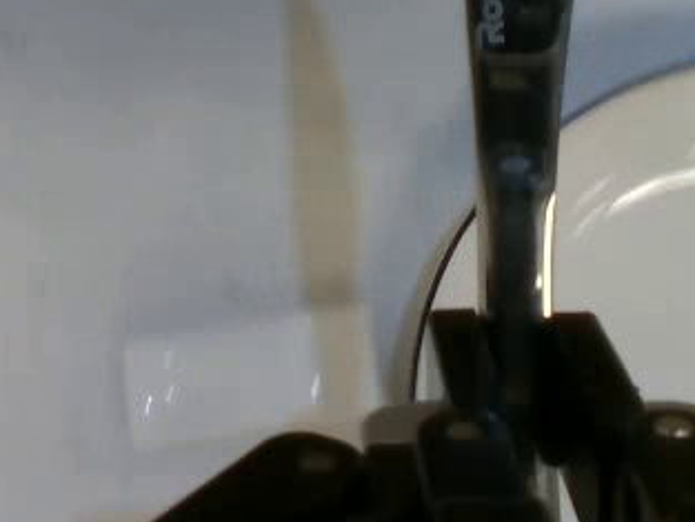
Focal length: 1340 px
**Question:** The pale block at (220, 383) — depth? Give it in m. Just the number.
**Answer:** 0.386

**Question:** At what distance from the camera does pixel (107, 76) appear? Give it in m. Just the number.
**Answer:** 0.411

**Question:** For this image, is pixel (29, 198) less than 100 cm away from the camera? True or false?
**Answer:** True.

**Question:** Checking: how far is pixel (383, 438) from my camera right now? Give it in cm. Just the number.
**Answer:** 15.2

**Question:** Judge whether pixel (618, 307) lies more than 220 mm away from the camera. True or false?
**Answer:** True.

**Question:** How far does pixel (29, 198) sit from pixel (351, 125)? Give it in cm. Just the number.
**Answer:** 10.2

